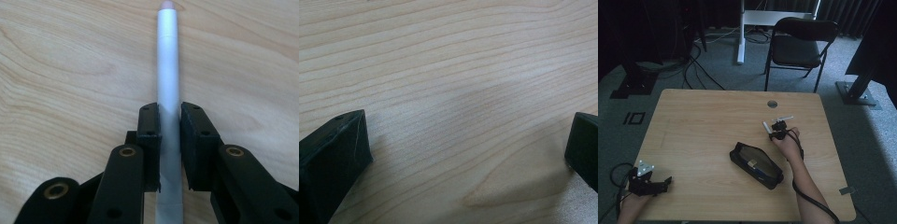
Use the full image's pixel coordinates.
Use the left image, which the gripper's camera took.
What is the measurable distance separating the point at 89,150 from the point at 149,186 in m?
0.046

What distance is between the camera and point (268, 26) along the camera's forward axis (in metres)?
0.133

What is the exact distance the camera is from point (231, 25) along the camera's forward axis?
134 millimetres

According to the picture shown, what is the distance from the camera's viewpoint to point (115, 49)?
0.132m

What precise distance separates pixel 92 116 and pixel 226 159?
0.257 ft

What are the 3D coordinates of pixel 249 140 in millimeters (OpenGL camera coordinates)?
(54, -15, -110)

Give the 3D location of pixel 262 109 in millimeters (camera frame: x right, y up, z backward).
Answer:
(64, 1, -115)

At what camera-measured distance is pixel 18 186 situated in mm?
107

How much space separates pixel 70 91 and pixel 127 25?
0.059 metres

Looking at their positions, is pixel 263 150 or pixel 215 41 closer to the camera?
pixel 263 150

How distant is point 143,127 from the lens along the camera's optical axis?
0.079m

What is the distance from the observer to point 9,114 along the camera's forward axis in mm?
121

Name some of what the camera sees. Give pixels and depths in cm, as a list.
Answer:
- slim grey-white pen (168,61): 10.4 cm

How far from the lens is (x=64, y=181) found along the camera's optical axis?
6.3 centimetres

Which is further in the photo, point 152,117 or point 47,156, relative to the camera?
point 47,156

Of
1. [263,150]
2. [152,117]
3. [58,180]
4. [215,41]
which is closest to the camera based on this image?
[58,180]

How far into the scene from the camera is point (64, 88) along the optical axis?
12.5 centimetres

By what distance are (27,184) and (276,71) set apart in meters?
0.156
